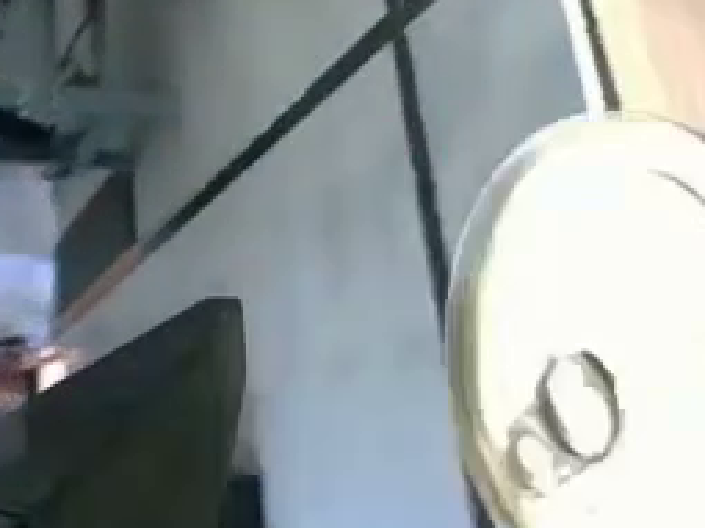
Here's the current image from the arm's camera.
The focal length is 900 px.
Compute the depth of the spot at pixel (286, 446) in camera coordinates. 2.54 metres.
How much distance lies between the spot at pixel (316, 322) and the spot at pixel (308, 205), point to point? 0.31 metres.
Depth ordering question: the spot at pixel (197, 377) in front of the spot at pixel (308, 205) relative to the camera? Yes.
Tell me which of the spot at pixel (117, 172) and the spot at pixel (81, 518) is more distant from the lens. The spot at pixel (117, 172).
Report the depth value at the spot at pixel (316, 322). 2.39 metres.
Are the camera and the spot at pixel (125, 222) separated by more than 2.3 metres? Yes.
